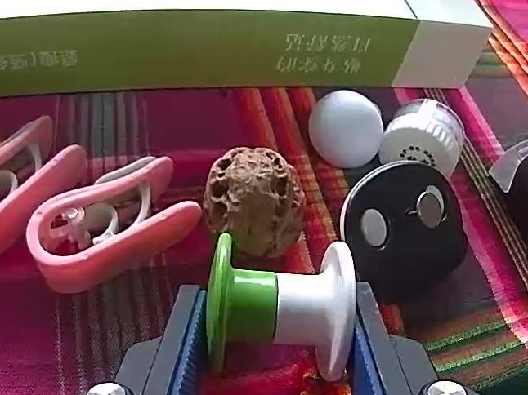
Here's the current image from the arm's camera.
<question>Viewed from the camera, which direction does the white cap seen at (425,131) move if it trades places with the white ball: left or right?</question>
<answer>left</answer>
<question>If the camera wanted to lean toward the black disc, which way would it lean, left or right?</question>
<answer>right</answer>
<question>If the image were flipped top-to-bottom, would the white cap seen at (425,131) lie to the right or left of the white ball?</question>
<answer>right</answer>
